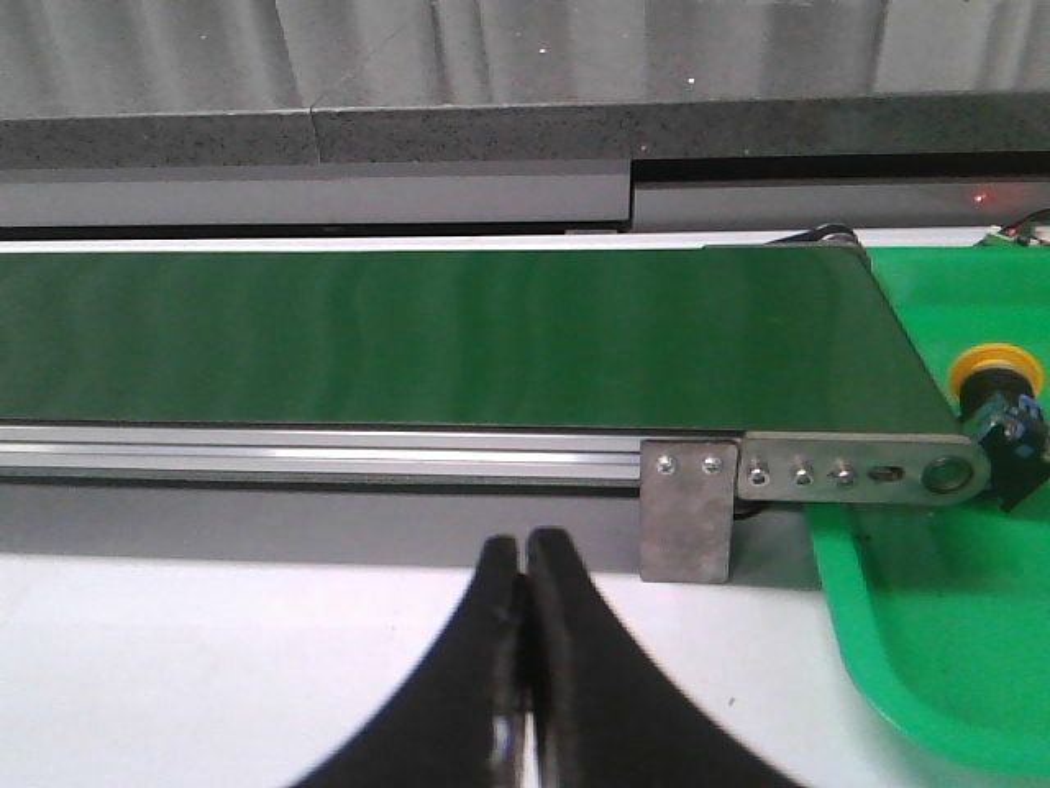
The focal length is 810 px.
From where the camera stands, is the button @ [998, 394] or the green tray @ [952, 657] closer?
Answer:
the green tray
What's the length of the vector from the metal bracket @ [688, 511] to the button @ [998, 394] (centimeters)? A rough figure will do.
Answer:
about 15 cm
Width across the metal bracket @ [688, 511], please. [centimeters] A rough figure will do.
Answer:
about 3 cm
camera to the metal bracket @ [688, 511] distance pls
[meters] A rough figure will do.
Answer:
about 0.30 m
